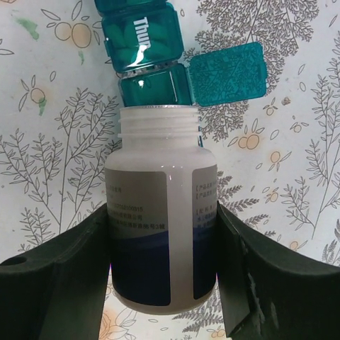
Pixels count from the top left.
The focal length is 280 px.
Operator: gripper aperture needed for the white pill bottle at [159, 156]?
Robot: approximately 4.7 cm
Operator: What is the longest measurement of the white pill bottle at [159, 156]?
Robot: approximately 8.5 cm
